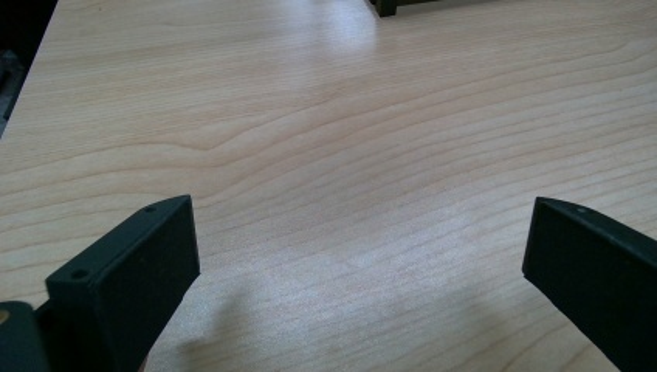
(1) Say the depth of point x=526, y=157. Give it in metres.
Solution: 0.135
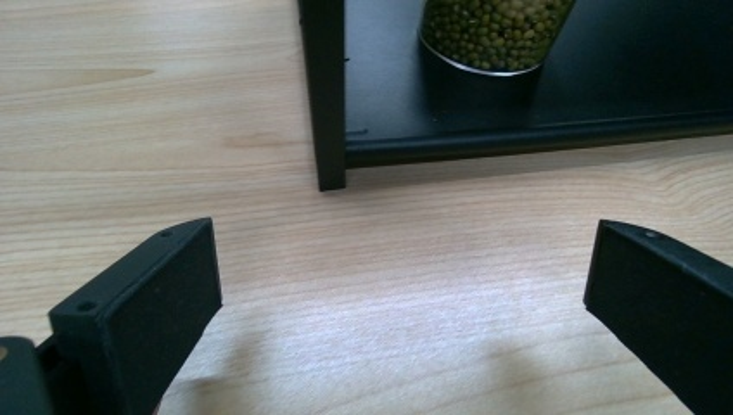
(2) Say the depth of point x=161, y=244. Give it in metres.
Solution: 0.072
